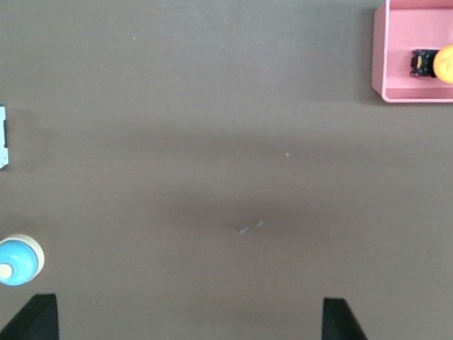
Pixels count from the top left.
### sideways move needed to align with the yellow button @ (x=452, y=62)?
9.4 in right

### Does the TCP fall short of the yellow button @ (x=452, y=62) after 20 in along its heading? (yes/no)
no

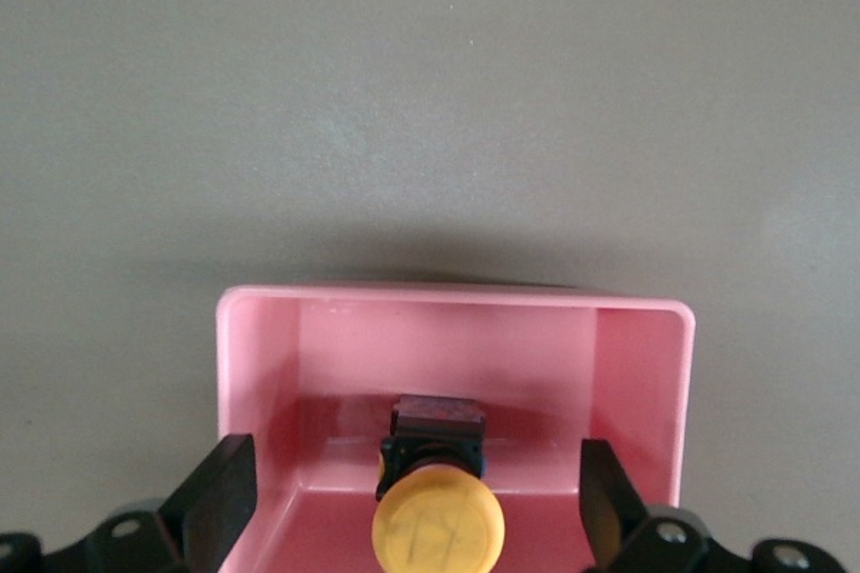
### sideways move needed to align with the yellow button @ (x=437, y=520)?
0.2 in right

